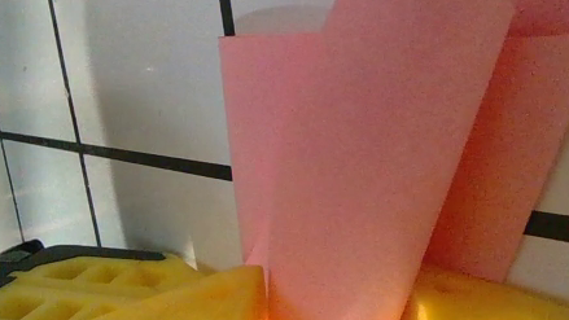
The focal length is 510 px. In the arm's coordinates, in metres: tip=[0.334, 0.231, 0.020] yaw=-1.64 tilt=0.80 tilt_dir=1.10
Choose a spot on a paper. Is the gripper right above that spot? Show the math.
Paper: pixel (557, 27)
Spot straight below the gripper: (328, 290)
Offset right in the image ~ 0.035 m
Offset up in the image ~ 0.048 m
Image right, in the arm's axes = (cos(yaw), sin(yaw)) = (cos(-1.64), sin(-1.64)) = (-0.069, -0.998)
Image up, in the arm's axes = (-sin(yaw), cos(yaw)) = (0.998, -0.069)
Move = offset right * image right + offset up * image up = 0.035 * (-0.069, -0.998) + 0.048 * (0.998, -0.069) = (0.045, -0.038) m
Target = tip + move = (0.334, 0.231) + (0.045, -0.038) = (0.379, 0.193) m
Distance to move = sqrt(0.045**2 + (-0.038)**2) = 0.059 m
Lined up (within 0.02 m)? 0.059 >= 0.02, so no
